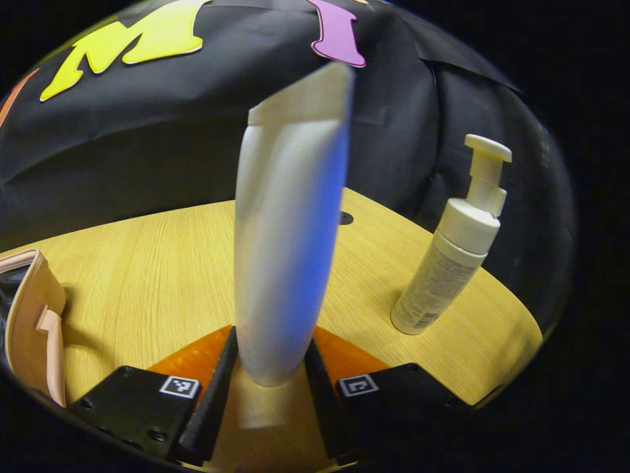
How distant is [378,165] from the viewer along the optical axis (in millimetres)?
526

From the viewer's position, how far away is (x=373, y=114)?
430 mm

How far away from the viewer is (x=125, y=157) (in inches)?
8.28

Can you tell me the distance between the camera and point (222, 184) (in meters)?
0.348

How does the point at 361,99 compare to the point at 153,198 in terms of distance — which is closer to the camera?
the point at 153,198

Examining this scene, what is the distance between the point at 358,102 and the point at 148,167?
1.563 ft

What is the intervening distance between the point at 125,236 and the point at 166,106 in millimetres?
256

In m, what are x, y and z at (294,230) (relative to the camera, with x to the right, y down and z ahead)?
(-0.006, -0.002, 0.062)

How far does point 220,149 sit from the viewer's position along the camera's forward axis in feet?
1.016

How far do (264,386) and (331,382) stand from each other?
6.6 centimetres

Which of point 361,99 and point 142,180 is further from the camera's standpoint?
point 361,99

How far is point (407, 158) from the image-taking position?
1.798ft

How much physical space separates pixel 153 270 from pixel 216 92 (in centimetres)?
34.0

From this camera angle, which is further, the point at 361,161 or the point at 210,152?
the point at 361,161

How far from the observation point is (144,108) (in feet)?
0.612

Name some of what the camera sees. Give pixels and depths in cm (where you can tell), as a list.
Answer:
- white pump bottle [449,256]
- tall white tube [288,236]: 6.3 cm
- pink suitcase [32,315]
- wooden table [150,276]: 17.1 cm

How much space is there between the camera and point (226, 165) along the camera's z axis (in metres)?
0.332

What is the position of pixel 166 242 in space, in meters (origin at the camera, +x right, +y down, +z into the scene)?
(-0.197, 0.009, 0.227)
